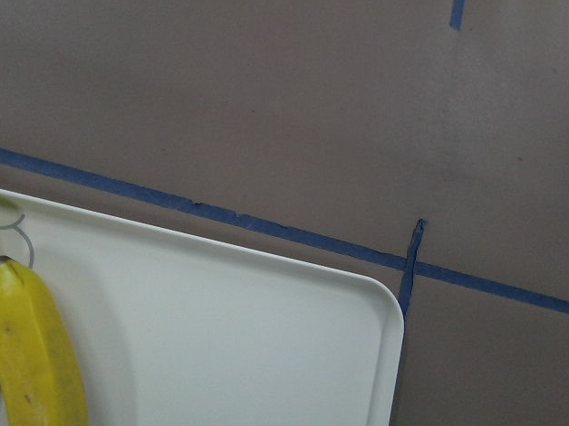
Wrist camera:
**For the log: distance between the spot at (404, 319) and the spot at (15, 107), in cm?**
30.9cm

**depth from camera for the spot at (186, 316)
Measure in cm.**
28.1cm

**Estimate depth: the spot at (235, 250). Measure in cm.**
28.5cm

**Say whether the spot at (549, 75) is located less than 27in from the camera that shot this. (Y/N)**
Y

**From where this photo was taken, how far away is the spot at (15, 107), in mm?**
282mm

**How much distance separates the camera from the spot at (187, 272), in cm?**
28.5cm

